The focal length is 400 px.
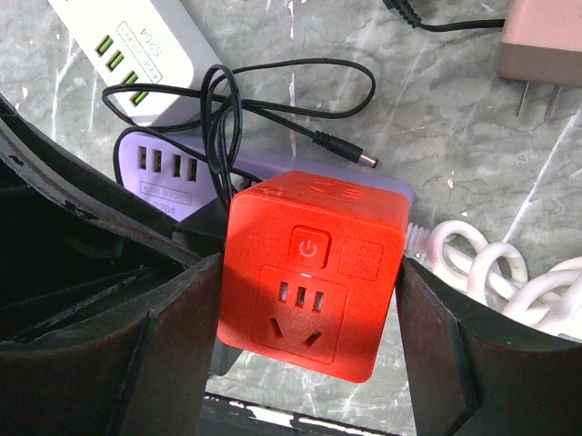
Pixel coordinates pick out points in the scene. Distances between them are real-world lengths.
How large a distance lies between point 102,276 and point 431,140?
15.4 cm

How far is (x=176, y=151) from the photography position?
0.694ft

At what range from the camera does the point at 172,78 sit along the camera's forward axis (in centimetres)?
20.1

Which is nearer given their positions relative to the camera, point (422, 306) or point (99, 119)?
point (422, 306)

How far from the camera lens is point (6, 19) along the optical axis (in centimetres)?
26.9

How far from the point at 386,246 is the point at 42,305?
10.1cm

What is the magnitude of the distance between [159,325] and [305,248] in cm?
5.2

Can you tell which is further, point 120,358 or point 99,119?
point 99,119

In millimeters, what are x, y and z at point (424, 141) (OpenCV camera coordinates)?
(67, -39, 192)

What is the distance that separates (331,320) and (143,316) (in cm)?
6.3

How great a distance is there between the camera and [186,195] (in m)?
0.216

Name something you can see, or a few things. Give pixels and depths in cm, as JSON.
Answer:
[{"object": "red cube", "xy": [308, 263], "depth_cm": 13.0}]

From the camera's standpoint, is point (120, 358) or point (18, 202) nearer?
point (120, 358)

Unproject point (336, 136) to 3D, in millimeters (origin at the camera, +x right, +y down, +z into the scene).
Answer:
(24, -43, 208)

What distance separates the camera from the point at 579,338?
14.8 centimetres

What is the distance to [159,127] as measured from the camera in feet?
0.714

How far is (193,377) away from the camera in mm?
116

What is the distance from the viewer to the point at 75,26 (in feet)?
0.702
